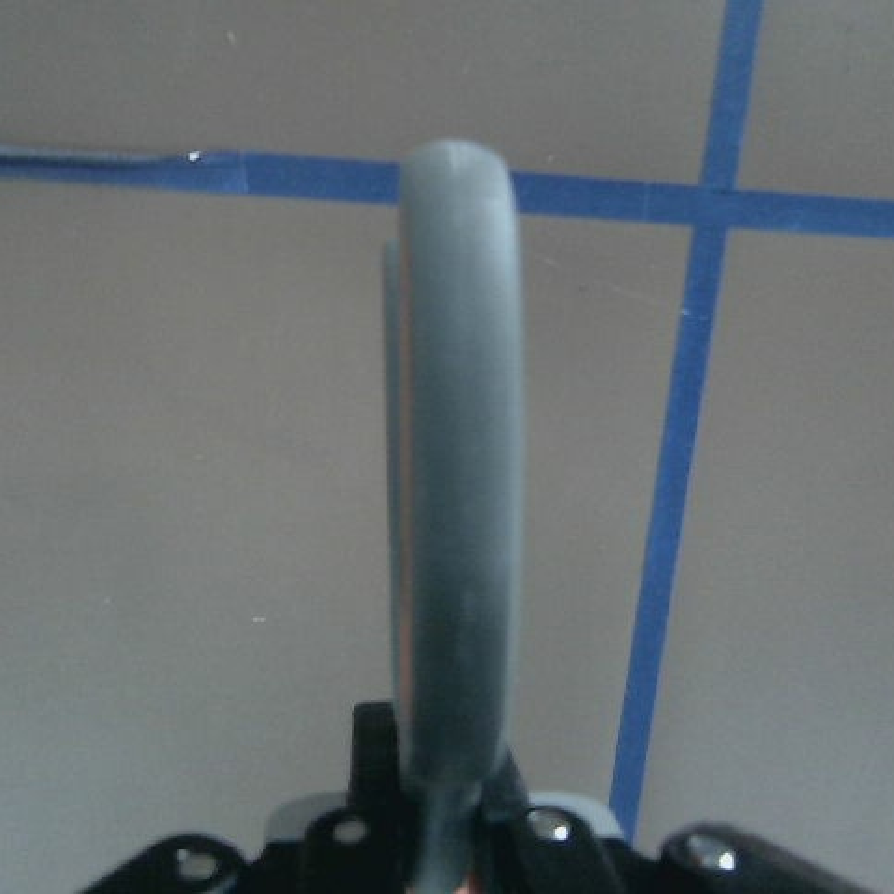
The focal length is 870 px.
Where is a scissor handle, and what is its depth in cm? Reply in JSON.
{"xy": [453, 265], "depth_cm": 9.0}
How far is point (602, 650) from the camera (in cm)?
24.9
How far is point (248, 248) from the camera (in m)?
0.211
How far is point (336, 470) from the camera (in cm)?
22.6
